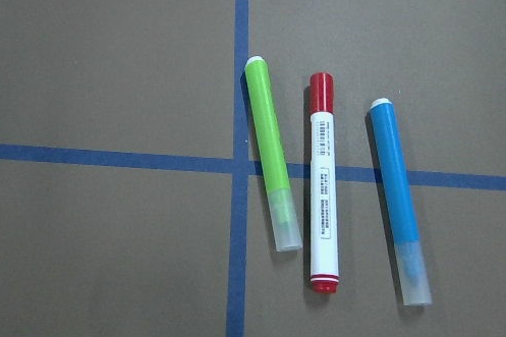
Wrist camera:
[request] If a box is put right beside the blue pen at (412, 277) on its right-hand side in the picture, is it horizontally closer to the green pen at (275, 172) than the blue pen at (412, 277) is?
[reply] no
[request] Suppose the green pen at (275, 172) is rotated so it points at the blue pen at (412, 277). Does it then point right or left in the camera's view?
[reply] right
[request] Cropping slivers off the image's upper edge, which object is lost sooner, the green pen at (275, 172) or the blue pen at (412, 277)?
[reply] the green pen
